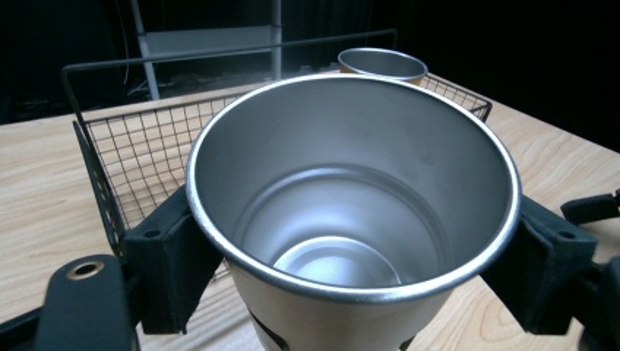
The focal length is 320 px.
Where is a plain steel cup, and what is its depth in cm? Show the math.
Pixel: (370, 62)
Endpoints: (338, 56), (427, 71)
Size in pixels = sqrt((427 - 338)^2 + (71 - 56)^2) = 90 px
True size ≈ 8.7 cm
Distance = focal length * true size / size in pixels = 320 * 8.7 / 90 = 30.9 cm
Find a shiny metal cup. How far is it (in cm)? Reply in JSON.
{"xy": [354, 190], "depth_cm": 11.8}
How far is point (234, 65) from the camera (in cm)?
224.0
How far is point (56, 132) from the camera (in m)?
0.371
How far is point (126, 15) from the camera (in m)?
1.632
